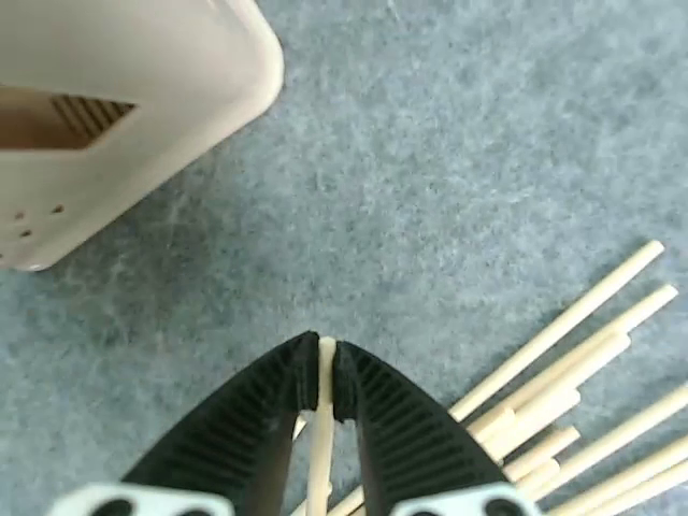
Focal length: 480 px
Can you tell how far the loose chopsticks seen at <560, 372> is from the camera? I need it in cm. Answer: 17.0
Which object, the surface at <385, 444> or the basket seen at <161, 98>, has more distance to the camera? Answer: basket seen at <161, 98>
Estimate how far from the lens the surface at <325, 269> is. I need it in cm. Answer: 17.9
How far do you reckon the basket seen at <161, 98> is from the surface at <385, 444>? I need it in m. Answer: 0.097
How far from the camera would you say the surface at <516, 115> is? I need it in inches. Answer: 6.2
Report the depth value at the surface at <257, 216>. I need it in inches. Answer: 7.1
